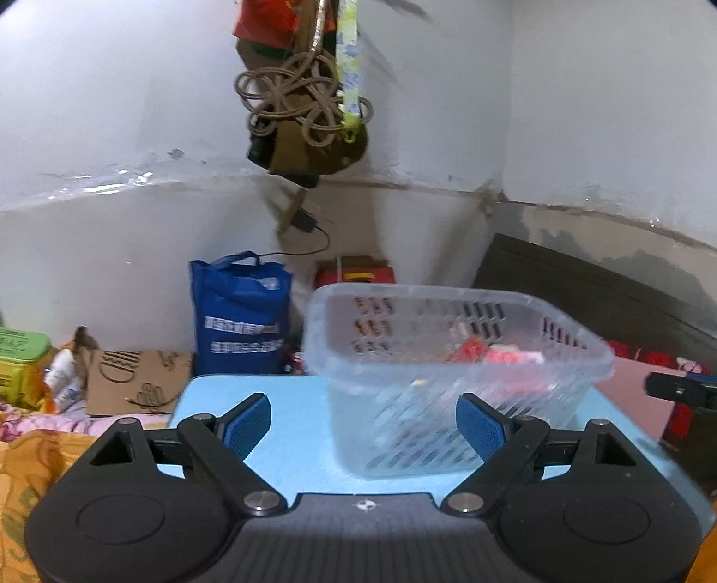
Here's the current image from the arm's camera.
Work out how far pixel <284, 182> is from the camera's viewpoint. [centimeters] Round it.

88 centimeters

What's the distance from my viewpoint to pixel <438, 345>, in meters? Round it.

0.40 meters

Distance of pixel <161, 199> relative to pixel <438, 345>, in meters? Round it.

0.73 meters

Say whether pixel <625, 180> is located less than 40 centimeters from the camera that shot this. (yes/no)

no

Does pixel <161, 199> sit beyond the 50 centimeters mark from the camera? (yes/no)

yes

